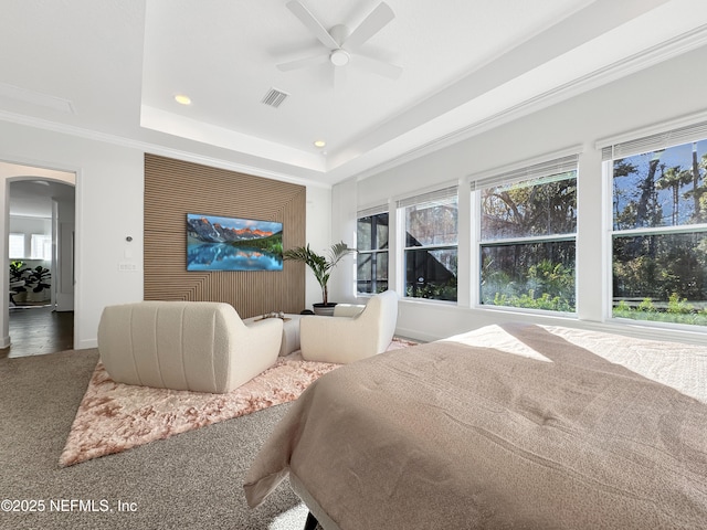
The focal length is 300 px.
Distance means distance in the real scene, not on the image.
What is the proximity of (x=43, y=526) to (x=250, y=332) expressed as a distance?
4.70ft

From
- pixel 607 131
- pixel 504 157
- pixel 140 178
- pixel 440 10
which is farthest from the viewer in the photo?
pixel 140 178

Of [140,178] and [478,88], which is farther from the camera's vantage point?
[140,178]

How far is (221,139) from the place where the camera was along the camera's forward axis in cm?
415

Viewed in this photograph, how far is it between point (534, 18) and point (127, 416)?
13.2ft

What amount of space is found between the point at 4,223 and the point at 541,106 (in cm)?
648

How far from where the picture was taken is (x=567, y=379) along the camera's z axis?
1035 millimetres

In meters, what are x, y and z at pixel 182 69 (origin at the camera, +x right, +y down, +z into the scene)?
(-1.61, -1.85, 2.88)

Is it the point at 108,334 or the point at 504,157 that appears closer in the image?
the point at 108,334

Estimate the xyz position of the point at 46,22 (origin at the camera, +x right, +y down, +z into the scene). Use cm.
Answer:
(-208, -165, 207)

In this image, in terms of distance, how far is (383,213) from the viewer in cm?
515

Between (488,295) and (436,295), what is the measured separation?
2.58ft

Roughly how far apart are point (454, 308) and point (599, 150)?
217 cm

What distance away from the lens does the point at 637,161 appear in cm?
261

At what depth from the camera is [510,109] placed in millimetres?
3117

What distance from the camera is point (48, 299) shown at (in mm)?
8602

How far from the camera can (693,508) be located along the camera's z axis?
0.46m

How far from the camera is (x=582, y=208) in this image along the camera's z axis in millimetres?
2844

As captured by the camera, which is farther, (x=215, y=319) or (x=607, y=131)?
(x=607, y=131)

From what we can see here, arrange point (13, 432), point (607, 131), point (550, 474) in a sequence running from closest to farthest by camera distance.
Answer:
point (550, 474)
point (13, 432)
point (607, 131)

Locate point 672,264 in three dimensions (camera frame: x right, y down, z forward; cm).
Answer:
(254, 0, 243)

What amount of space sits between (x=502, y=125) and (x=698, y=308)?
2.40 m

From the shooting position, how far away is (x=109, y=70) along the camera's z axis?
2.55 meters
